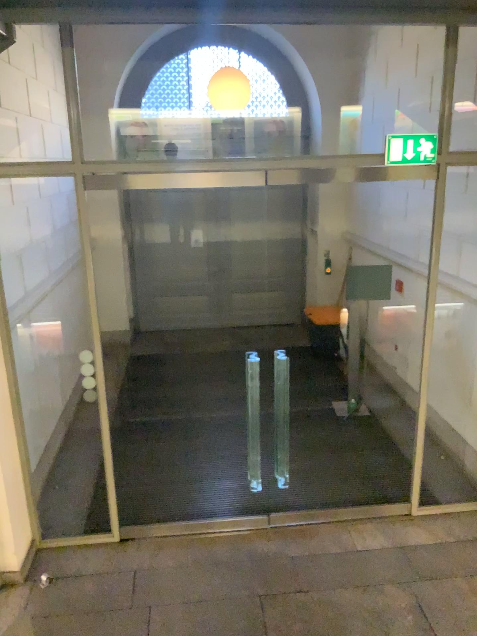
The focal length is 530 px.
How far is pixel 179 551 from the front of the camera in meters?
4.18

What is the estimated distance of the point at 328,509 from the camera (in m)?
4.65

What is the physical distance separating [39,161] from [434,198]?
2.83 m

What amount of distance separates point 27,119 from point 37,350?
209 cm

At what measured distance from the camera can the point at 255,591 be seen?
3787 mm

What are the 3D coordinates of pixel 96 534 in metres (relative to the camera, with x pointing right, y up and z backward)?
(-1.14, -1.82, -4.34)

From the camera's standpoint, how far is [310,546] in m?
4.21

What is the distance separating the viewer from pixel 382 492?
4.84 m

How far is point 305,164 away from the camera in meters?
3.81

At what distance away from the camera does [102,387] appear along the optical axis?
3.95 metres

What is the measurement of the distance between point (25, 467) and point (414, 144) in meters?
3.70

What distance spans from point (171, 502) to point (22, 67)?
4.07 m

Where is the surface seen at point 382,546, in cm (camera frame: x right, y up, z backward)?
(114, -185, -419)

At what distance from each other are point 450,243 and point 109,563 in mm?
3666

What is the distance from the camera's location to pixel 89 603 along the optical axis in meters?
3.69

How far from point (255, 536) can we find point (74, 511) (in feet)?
5.14

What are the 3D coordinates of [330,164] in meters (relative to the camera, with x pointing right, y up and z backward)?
(0.67, 1.06, -3.83)

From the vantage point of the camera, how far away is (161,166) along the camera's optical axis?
147 inches
